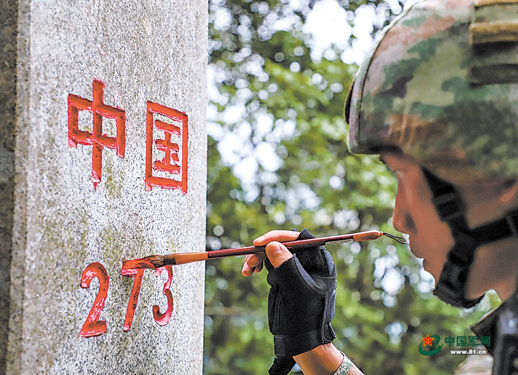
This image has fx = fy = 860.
Give the depth of the glove velcro strap near x=302, y=341 relative to the camera. A rough figure will do. Write numbers in words.
eighty-four centimetres
From where the camera stands, is the paintbrush near x=248, y=251 or the spot at pixel x=500, y=62 closer?
the spot at pixel x=500, y=62
Distance between the paintbrush near x=248, y=251 and the glove velcro strap near x=302, y=341 please
A rough figure will do. Write numbers in words.
ten centimetres
Estimate the camera's range to the spot at pixel x=446, y=174. A rough figure will do. Write numbers in words.
sixty-two centimetres
which one closer to camera, the spot at pixel x=188, y=246 or the spot at pixel x=47, y=171?
the spot at pixel x=47, y=171
how far apart the spot at pixel x=47, y=171 and the spot at pixel x=446, y=174
A rough figure will do. Write numbers in words.
thirty-four centimetres
Measure the straight-line distance from the spot at pixel x=188, y=246 to the spot at pixel x=500, y=62. A rough figure will do. Write numbers in words.
forty-five centimetres
